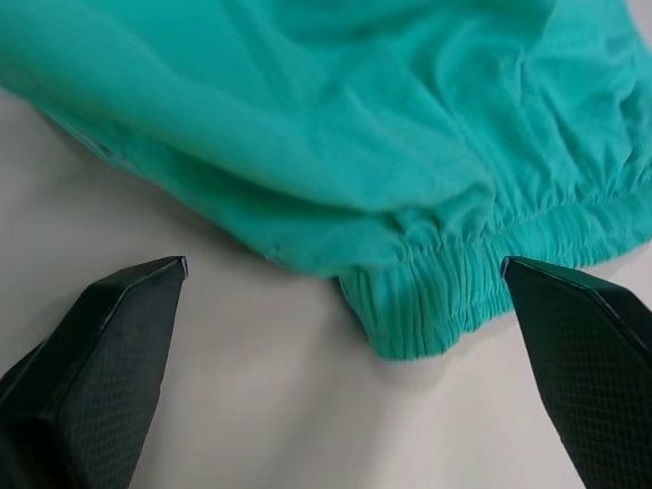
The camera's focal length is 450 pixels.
Operator: Give me the depth of point [327, 334].
[A] 0.075m
[B] 0.114m
Robot: [B]
Operator: Determine whether point [34, 353] is positioned at a distance of less than 0.1m from the camera.
[A] No
[B] Yes
Robot: [B]
Operator: Compute the norm of the vector from point [379, 227] to point [409, 157].
[A] 0.011m
[B] 0.022m
[C] 0.006m
Robot: [B]
Operator: Depth comparison between point [61, 218] and point [409, 157]: which is farther?
[A] point [409, 157]
[B] point [61, 218]
Robot: [A]
Operator: Which is further into the scene, point [542, 109] or point [379, 227]?
[A] point [379, 227]
[B] point [542, 109]
Robot: [B]
